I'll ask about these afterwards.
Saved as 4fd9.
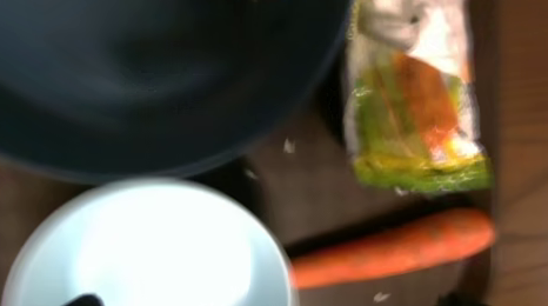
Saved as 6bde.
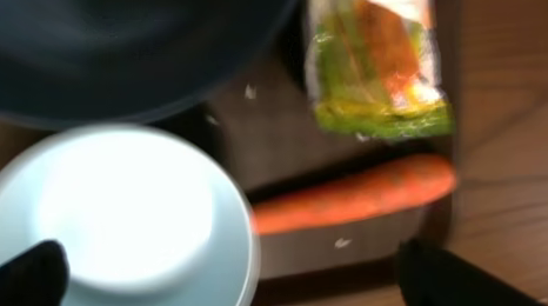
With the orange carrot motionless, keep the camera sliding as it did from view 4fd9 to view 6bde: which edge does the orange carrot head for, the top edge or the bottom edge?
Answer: the top edge
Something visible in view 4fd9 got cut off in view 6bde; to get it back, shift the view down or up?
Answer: up
